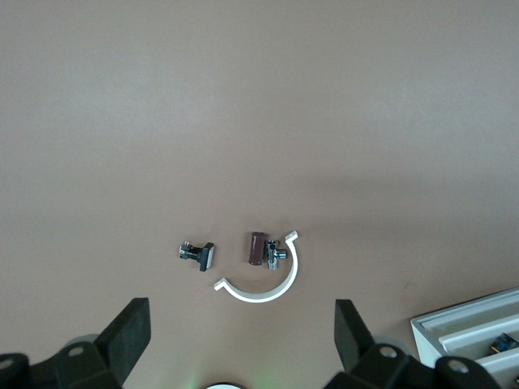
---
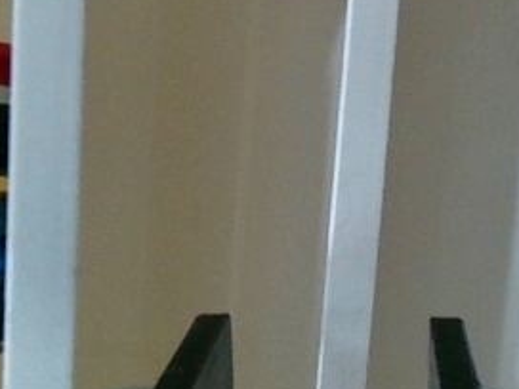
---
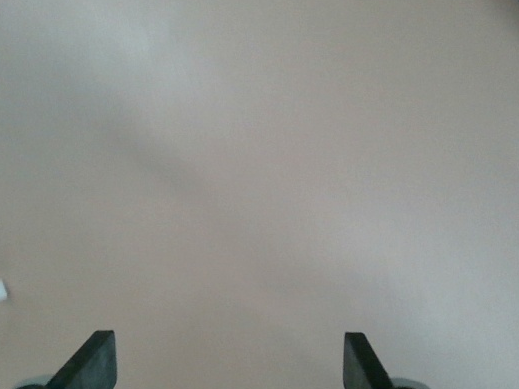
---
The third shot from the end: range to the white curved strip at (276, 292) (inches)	25
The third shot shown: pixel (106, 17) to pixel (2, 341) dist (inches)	14
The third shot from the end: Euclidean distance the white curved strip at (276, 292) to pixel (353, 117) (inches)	15
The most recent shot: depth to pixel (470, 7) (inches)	16
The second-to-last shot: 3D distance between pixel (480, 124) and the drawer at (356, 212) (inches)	3
